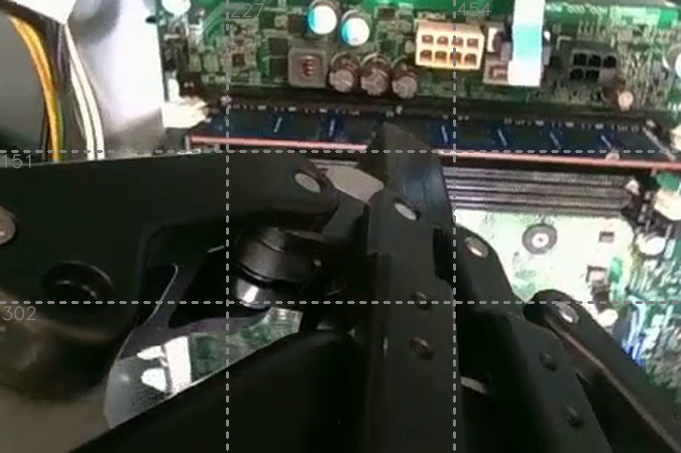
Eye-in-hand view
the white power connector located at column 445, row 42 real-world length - 2 cm
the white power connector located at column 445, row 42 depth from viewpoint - 18 cm
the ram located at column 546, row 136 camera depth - 18 cm
